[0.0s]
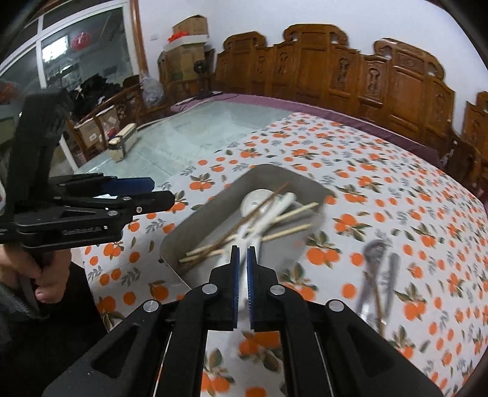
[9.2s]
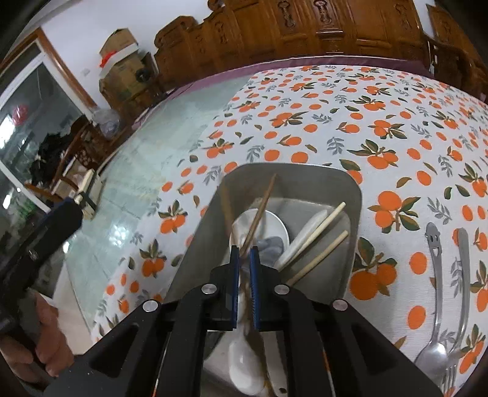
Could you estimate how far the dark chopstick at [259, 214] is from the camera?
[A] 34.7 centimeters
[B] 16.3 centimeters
B
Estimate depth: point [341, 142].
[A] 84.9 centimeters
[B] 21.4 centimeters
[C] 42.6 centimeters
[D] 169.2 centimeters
B
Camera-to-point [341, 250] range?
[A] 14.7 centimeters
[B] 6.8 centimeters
A
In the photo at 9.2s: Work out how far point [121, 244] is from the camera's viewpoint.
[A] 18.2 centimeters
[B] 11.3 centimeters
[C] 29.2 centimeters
C
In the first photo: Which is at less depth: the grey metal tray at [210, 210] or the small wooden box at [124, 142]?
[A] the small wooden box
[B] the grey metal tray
B
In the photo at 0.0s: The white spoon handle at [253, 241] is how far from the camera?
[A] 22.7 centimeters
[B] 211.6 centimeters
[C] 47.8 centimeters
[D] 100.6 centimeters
A
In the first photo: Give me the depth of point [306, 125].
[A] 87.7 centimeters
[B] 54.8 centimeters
B
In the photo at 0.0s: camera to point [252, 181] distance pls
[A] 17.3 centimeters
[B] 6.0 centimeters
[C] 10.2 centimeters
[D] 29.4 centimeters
D
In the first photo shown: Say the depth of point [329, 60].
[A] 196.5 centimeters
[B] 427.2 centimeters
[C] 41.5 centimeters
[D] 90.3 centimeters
D
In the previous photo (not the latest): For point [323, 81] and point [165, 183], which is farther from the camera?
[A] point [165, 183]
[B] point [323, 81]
B
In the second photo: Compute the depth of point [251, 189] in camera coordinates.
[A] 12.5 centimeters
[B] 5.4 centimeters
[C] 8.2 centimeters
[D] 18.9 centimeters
D
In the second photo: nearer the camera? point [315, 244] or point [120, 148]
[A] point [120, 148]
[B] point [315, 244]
B
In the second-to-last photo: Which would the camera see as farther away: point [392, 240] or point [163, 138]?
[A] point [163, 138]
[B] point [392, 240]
A
